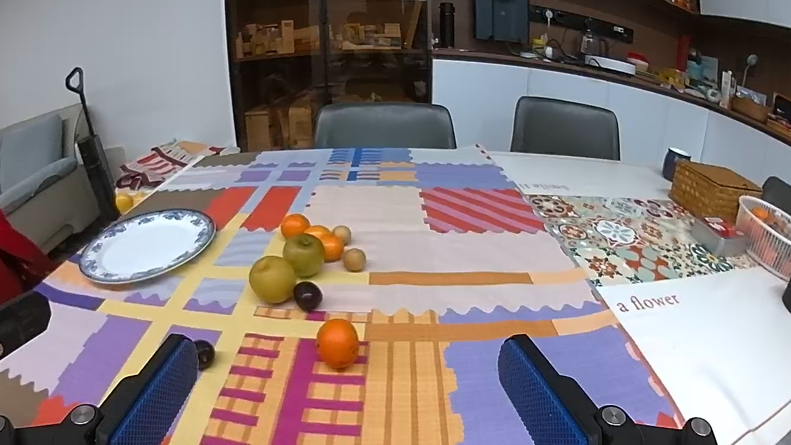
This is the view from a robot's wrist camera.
What is the distance between the camera and the orange @ (337, 339)? Answer in inches. 11.2 inches.
What is the distance between the camera and the blue-and-white plate @ (146, 245)? Answer in inches. 19.3 inches.
how far the orange @ (337, 339) from the blue-and-white plate @ (146, 245)
Answer in inches. That's roughly 14.4 inches.
How far should the jaws open to grab the orange @ (337, 339)? Answer in inches. Just about 1.4 inches.
